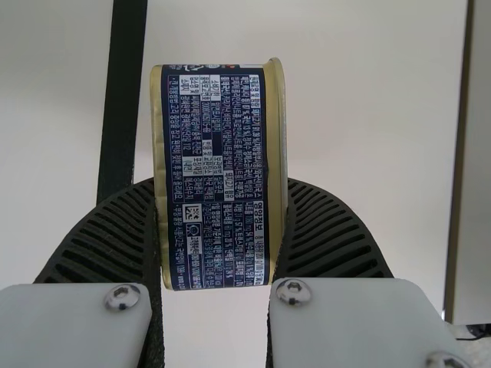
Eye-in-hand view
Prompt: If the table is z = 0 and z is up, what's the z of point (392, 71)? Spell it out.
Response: Zero inches.

